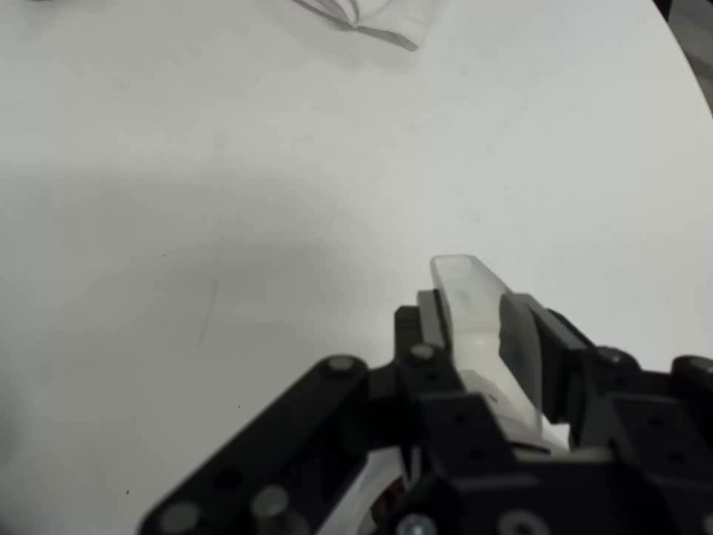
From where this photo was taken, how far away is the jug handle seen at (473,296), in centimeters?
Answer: 16.6 centimeters
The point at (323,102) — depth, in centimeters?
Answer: 36.4 centimeters
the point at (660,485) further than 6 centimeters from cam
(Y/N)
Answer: Y
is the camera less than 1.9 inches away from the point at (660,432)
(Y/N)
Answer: N
